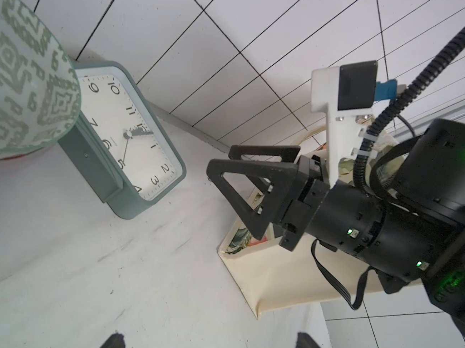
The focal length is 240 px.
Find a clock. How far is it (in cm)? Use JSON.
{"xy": [117, 146], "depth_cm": 24.5}
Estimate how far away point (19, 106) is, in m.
0.175
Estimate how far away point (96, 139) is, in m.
0.220
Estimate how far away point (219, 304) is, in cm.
34.5
